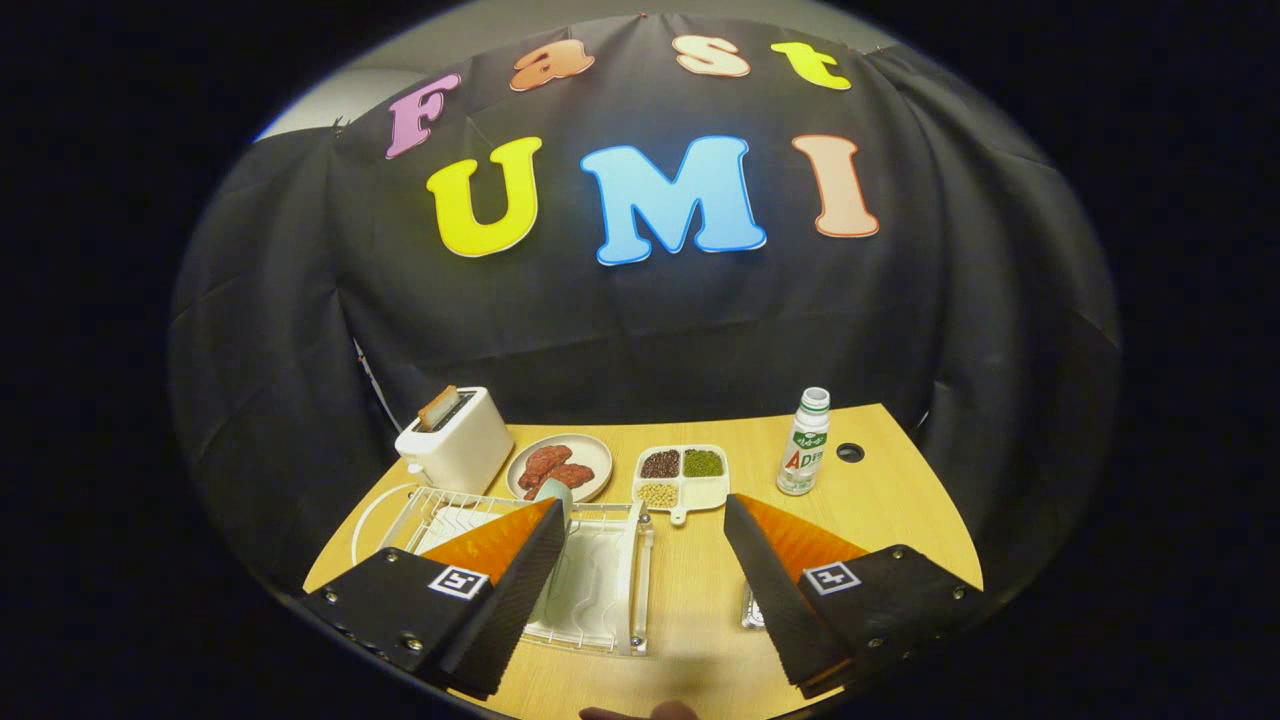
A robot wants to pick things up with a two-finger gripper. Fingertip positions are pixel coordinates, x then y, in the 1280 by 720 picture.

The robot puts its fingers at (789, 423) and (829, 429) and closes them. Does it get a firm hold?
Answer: No

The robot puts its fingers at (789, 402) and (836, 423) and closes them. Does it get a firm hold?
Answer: Yes

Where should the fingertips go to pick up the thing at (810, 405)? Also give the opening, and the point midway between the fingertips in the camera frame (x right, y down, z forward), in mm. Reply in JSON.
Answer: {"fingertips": [[789, 411], [835, 416]], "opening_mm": 63, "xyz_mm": [210, 61, 386]}

